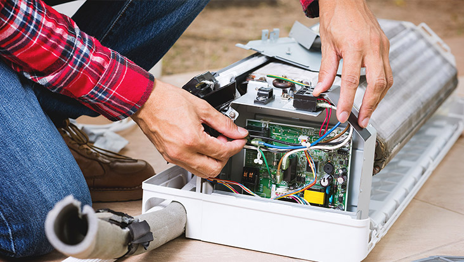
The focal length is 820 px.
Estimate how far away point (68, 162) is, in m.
1.128
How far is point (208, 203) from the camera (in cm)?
112.1
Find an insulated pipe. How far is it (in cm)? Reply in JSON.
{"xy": [107, 233], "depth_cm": 94.2}
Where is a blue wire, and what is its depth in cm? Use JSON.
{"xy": [301, 146], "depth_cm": 109.3}
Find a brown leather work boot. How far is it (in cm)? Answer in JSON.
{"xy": [106, 168], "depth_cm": 129.7}
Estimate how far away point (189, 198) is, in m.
1.133
